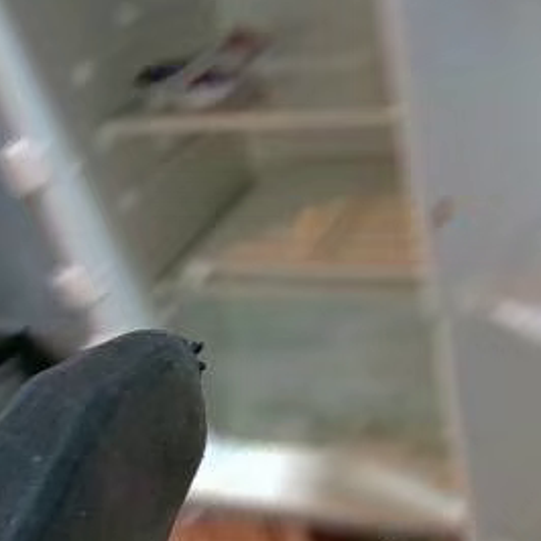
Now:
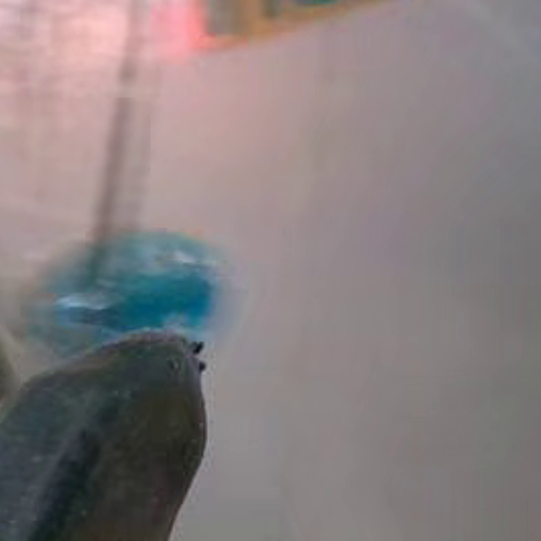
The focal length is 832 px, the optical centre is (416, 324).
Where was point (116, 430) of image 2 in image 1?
on the gripper
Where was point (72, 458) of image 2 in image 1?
on the gripper
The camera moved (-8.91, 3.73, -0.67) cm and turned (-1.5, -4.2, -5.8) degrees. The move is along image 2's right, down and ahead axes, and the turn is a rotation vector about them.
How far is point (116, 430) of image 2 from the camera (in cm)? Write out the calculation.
In image 1: it moves with the camera, so can't triangulate
Depth by eye ≈ 7.2 cm
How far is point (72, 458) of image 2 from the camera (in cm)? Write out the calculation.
In image 1: it moves with the camera, so can't triangulate
Depth by eye ≈ 6.6 cm
